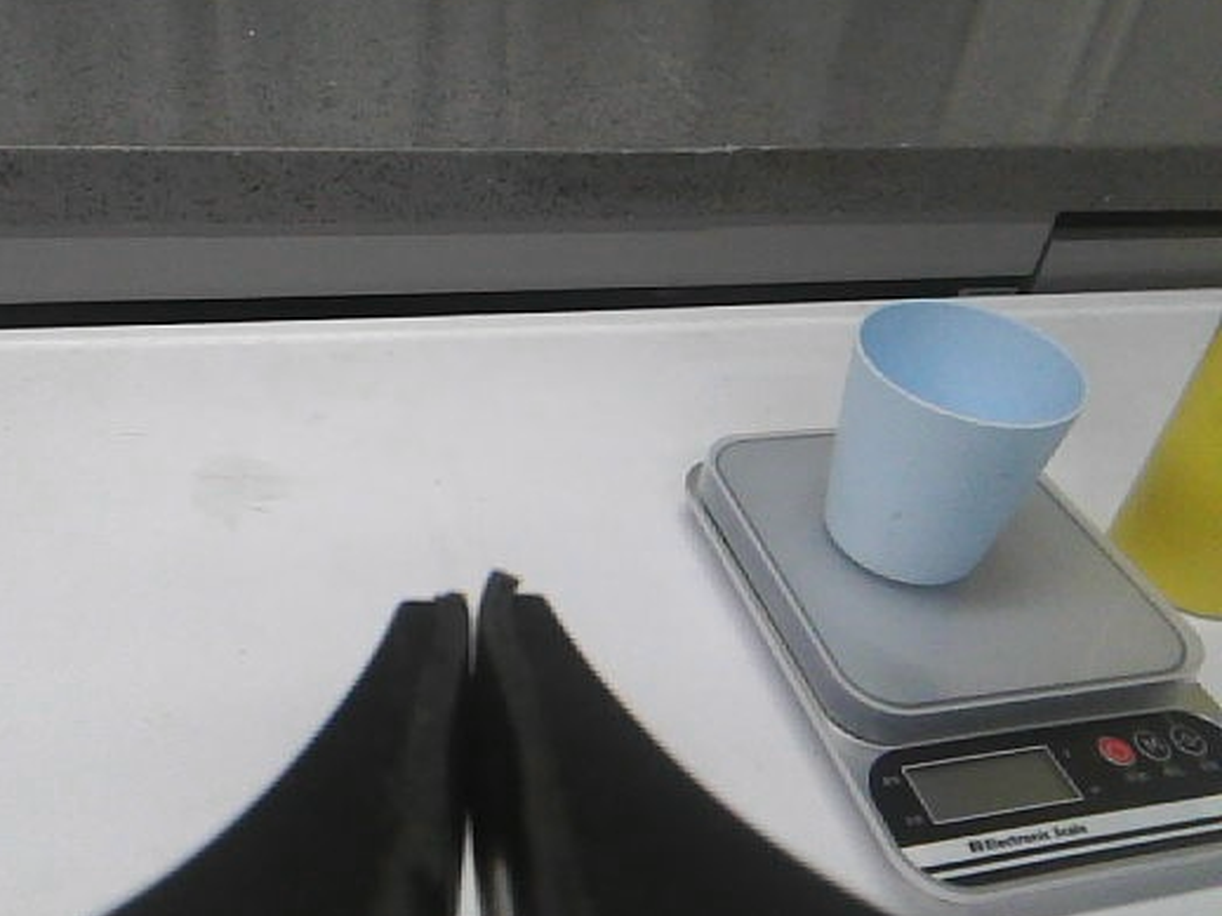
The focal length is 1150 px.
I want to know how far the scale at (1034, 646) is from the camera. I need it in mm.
398
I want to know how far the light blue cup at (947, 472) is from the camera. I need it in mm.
377
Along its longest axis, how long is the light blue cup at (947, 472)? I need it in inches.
3.9
